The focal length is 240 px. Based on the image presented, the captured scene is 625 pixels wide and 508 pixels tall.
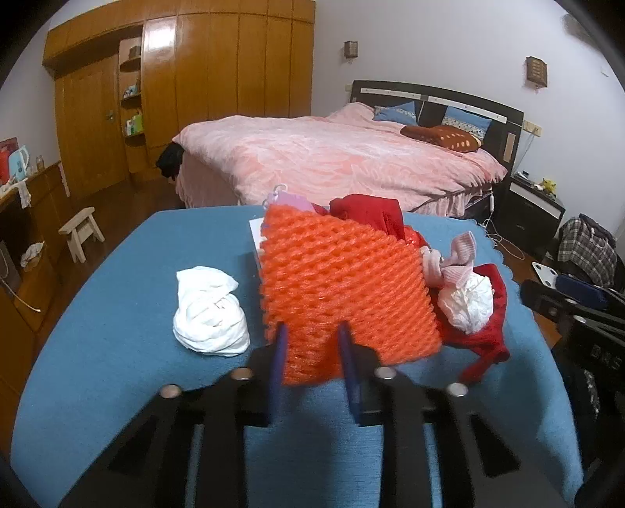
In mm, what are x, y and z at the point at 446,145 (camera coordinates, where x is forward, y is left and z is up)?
(1157, -818, 739)

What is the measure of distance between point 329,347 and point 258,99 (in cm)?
327.7

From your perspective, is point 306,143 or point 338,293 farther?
point 306,143

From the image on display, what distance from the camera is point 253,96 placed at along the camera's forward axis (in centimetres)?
240.9

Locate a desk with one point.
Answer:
(24, 219)

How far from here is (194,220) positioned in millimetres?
334

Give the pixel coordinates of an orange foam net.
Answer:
(344, 289)

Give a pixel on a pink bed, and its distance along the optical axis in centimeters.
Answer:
(336, 156), 56.3 centimeters

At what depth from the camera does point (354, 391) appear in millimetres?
71

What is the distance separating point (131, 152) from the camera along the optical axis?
79.07 inches

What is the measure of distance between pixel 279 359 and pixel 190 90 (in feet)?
9.973

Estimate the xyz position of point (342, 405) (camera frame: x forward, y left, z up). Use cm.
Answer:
(14.0, -2.0, -9.2)

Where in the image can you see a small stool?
(80, 231)

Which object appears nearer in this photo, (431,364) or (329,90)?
(431,364)

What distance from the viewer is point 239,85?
7.253 feet

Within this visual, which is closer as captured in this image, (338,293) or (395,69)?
(338,293)

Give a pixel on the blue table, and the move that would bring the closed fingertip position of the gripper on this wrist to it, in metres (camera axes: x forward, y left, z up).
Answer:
(117, 352), offset (0.019, 0.172, -0.041)

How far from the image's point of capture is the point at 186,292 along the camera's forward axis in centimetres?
15.8

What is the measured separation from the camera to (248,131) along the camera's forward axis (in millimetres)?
806

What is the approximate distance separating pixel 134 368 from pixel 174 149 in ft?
5.032

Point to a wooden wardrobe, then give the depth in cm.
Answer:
[195,86], 190.3 cm

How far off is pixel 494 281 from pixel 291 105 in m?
3.469

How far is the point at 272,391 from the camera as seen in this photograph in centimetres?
7.0
